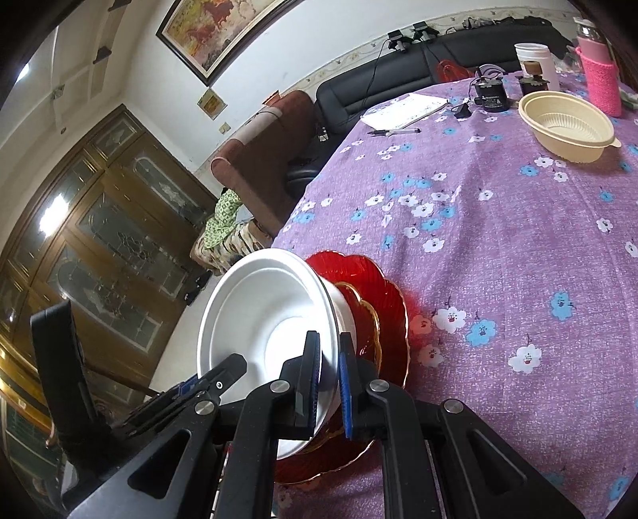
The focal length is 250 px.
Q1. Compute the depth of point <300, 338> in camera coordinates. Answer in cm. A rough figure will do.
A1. 17 centimetres.

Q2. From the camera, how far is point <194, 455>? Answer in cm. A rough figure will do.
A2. 4 centimetres or so.

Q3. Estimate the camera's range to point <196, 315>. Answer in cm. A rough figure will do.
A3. 233 centimetres or so.

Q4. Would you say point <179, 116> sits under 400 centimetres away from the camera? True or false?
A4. true

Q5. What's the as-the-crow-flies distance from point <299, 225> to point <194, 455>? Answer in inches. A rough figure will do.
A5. approx 14 inches

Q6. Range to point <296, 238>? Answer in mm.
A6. 364 millimetres.

